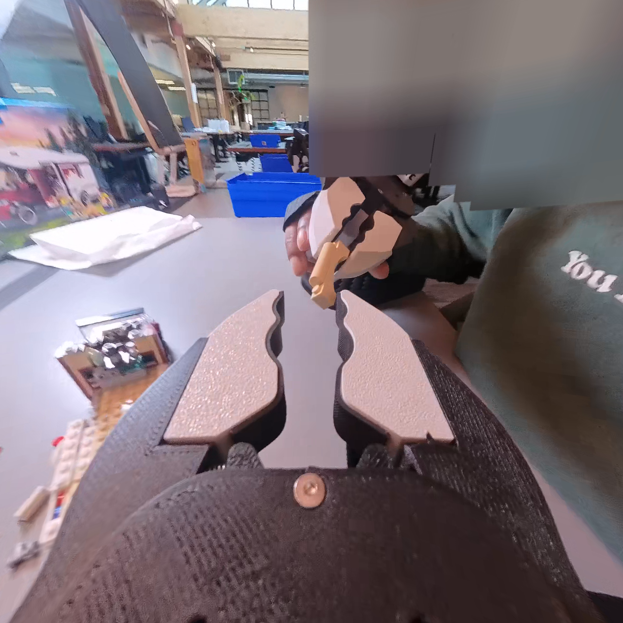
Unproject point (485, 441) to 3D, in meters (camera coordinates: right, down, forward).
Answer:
(0.042, 0.031, 0.062)

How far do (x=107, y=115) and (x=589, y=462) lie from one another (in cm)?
614.5

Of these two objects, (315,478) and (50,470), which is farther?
(50,470)

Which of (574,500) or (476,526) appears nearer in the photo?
(476,526)

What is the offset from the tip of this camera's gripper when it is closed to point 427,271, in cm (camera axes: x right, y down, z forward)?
(17.3, -5.0, 24.4)

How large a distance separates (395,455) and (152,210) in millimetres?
706

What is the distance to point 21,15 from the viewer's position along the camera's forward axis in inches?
138.70

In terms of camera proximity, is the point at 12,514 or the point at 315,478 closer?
the point at 315,478

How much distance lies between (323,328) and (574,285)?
218 mm

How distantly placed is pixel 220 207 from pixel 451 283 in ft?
2.60

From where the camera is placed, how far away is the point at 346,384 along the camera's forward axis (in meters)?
0.08

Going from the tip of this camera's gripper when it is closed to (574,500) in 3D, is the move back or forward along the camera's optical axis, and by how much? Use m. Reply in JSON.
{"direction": "forward", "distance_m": 0.023}

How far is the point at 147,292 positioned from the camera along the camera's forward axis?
37.3 centimetres

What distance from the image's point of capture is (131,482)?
0.05 m

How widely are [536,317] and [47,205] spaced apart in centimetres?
75.4

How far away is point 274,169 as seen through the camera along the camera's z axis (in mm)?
1397

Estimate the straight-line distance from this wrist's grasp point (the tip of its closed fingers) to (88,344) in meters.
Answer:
0.21

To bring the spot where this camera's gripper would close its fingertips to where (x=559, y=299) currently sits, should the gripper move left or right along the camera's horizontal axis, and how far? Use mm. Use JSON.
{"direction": "right", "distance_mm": 181}

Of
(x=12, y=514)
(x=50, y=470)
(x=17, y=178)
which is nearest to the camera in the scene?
(x=12, y=514)

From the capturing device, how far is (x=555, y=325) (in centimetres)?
19.0

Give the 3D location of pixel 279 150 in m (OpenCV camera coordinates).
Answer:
(-0.322, -1.620, 2.634)

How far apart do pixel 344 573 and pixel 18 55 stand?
20.748 ft

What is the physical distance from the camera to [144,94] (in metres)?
0.90

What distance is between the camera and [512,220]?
24.5 cm

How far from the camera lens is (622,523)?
145 mm

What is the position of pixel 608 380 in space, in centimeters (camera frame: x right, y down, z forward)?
(17.8, 4.1, 15.7)

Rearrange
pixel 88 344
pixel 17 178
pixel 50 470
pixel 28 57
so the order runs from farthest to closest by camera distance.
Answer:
1. pixel 28 57
2. pixel 17 178
3. pixel 88 344
4. pixel 50 470
